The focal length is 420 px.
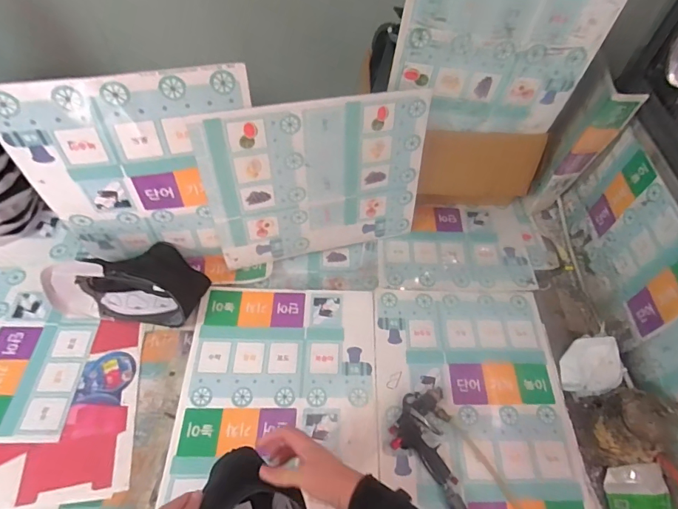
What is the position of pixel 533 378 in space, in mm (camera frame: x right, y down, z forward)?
(427, 271, 891)

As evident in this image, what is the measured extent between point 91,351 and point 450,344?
2.543 feet

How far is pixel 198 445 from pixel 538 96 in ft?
3.237

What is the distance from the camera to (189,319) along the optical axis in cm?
94.8

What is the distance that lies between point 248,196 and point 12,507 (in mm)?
686

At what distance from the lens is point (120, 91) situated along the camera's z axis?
683 mm

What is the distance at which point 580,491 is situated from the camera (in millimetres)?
763

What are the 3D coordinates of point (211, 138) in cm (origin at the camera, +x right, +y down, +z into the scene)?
(-23.0, -21.0, 77.7)

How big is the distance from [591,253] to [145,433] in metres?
1.077

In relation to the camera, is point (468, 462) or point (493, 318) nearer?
point (468, 462)

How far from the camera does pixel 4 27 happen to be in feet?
5.856

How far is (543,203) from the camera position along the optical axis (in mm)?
1142

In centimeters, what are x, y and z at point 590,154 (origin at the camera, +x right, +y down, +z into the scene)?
(60.2, -23.8, 96.4)

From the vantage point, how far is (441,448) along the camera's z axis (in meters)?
0.797

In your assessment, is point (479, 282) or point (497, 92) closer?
point (497, 92)

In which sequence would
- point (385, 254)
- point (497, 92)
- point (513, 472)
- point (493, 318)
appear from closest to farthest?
1. point (513, 472)
2. point (497, 92)
3. point (493, 318)
4. point (385, 254)

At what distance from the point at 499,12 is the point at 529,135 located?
1.030ft

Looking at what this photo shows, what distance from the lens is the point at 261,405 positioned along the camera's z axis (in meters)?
0.852

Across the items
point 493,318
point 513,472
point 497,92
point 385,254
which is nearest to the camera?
point 513,472

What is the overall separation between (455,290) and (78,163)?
81.3 cm

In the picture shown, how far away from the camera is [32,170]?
2.459 feet

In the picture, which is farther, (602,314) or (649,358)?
(602,314)

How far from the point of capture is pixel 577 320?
3.194 ft
